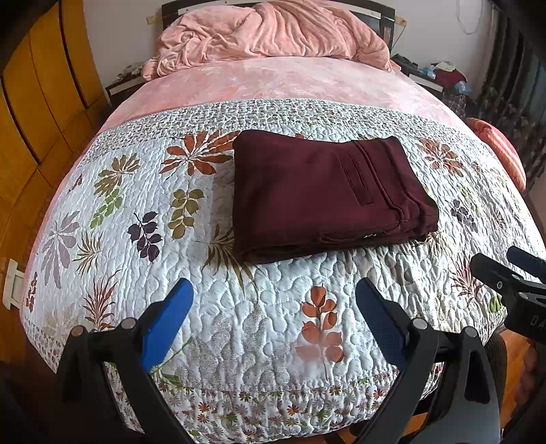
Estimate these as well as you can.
Prompt: Checking: how far is the floral quilt seen at (136, 212) from my camera right now in centimeters?
Response: It's 30.9 cm away.

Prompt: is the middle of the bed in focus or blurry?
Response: in focus

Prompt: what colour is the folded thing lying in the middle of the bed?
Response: It's a dark maroon-brown.

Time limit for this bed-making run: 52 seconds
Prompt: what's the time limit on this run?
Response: 52 seconds

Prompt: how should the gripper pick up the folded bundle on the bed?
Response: pinch a thick folded edge, lift slowly

